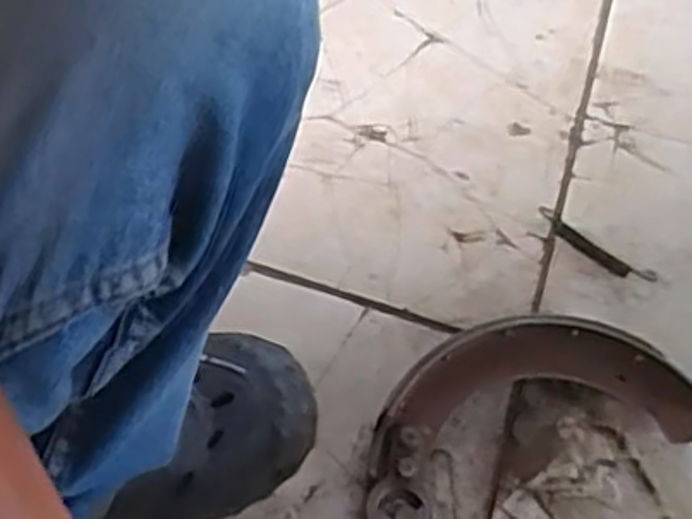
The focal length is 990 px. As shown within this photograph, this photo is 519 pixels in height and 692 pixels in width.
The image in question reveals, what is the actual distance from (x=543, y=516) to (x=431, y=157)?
0.278 metres

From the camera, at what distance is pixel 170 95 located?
0.264 meters

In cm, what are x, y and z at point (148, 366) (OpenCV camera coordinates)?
(-8.1, 4.4, 40.4)

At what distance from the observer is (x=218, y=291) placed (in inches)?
15.50

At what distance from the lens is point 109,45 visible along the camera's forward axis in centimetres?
24.8

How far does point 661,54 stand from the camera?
2.668 ft

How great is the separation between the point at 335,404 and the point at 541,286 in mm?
177

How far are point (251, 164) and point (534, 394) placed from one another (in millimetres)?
417

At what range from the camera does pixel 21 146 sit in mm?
263

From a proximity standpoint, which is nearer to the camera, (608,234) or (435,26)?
(608,234)

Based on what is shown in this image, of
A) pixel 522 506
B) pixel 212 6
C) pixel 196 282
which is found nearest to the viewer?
pixel 212 6

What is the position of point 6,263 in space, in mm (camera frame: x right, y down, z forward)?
(-98, 1, 281)

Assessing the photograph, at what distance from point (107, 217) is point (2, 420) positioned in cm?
6.2

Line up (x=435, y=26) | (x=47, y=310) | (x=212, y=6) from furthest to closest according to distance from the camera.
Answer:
1. (x=435, y=26)
2. (x=47, y=310)
3. (x=212, y=6)

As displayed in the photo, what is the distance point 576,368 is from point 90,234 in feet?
1.518

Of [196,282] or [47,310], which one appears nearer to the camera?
[47,310]

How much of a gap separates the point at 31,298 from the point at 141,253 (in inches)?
1.35

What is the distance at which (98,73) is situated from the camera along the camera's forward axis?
251 mm

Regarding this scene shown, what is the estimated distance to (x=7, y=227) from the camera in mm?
276

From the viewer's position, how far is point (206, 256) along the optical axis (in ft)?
1.083

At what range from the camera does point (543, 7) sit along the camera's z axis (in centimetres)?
83.7

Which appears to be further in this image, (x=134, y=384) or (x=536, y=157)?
(x=536, y=157)

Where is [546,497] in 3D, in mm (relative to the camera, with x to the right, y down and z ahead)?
(132, 156, 655)
